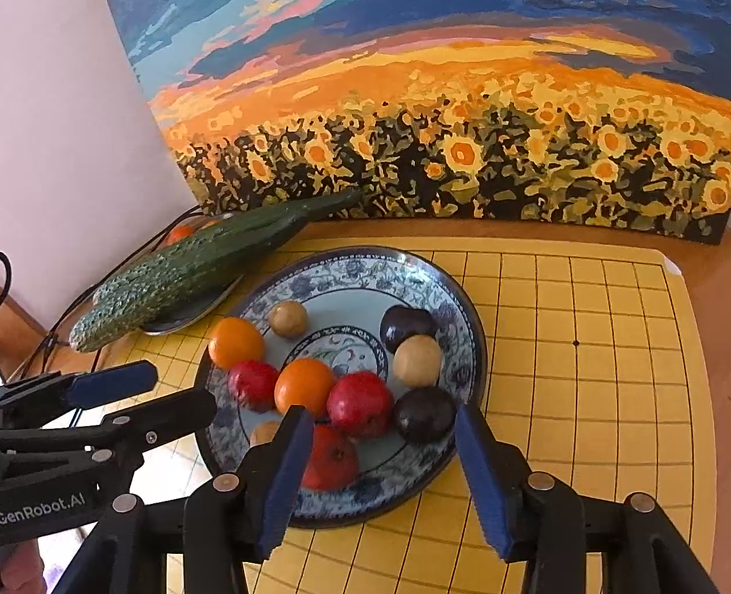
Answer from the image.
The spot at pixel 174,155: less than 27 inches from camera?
Yep.
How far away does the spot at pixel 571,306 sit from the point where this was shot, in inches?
7.3 inches.
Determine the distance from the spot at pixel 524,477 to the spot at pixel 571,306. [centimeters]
14.7 centimeters.
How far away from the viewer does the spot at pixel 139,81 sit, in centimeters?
24.3 centimeters.
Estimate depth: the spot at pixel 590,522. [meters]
0.057 meters.
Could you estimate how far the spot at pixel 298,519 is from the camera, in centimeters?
13.9 centimeters.
